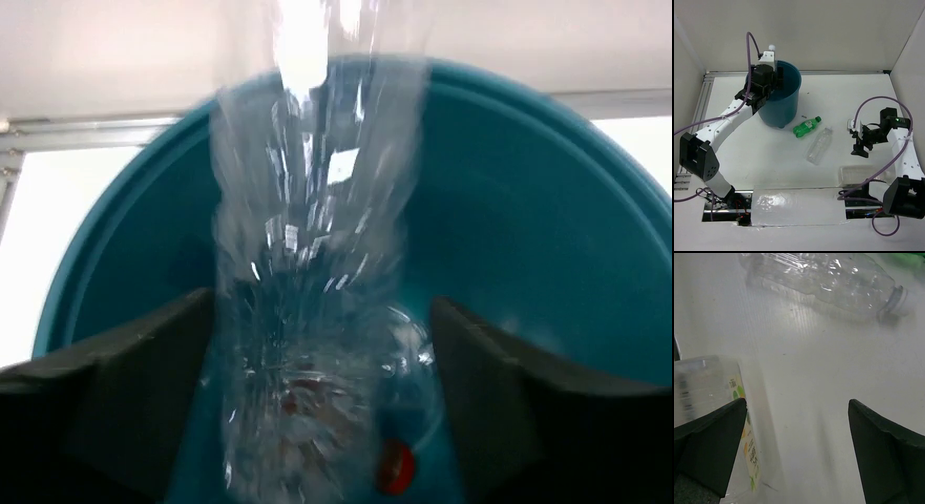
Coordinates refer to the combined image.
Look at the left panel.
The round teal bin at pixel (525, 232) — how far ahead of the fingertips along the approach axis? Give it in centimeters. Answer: Still 6.4 centimeters.
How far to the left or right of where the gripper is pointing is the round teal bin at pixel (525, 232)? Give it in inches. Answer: Just about 4.1 inches right.
